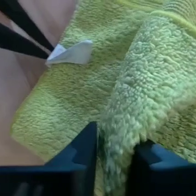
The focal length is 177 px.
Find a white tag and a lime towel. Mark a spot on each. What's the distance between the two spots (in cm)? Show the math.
White tag: pixel (72, 52), depth ≈ 14.9 cm
Lime towel: pixel (131, 116), depth ≈ 8.2 cm
Gap in the image plane ≈ 5.9 cm
Depth gap = 14.9 − 8.2 = 6.7 cm
Distance = √(gap in the image plane² + depth gap²) = √(5.9² + 6.7²) = 8.9 cm
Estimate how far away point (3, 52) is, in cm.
17.1
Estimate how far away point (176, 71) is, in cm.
9.1
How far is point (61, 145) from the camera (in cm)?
14.2
